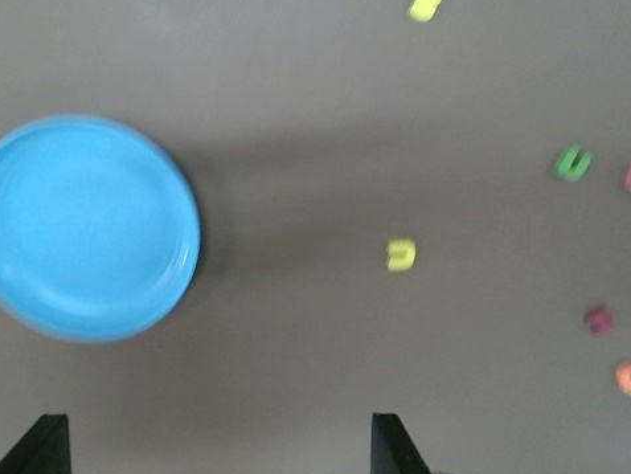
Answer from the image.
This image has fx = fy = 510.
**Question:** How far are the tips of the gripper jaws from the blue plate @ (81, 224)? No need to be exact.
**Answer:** Looks like 0.33 meters.

